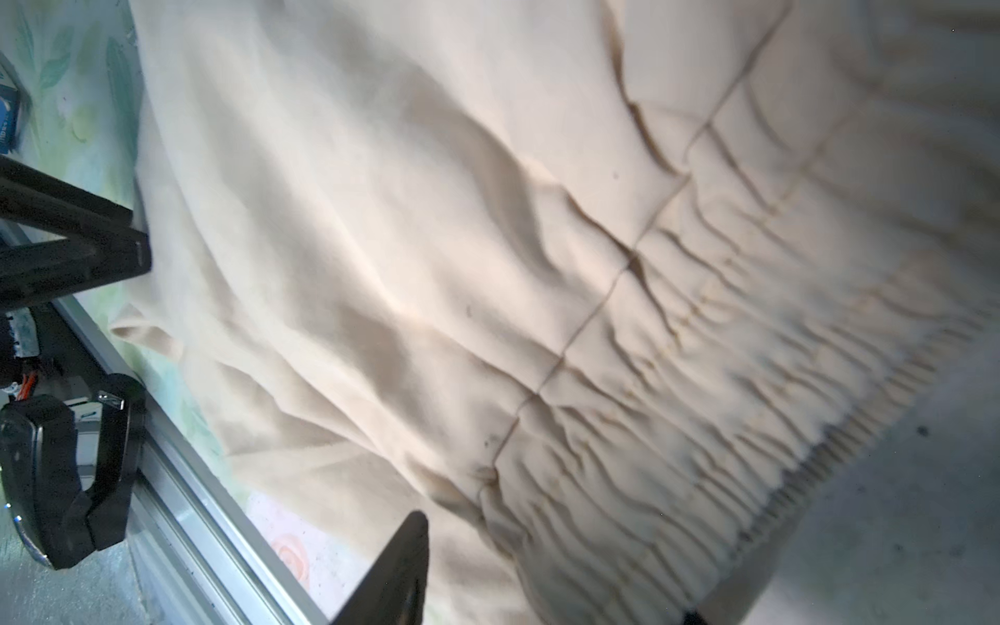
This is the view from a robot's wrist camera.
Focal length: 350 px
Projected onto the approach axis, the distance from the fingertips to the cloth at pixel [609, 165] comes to 27 millimeters.
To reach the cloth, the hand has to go right.
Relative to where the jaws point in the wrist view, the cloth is 81 millimeters up.
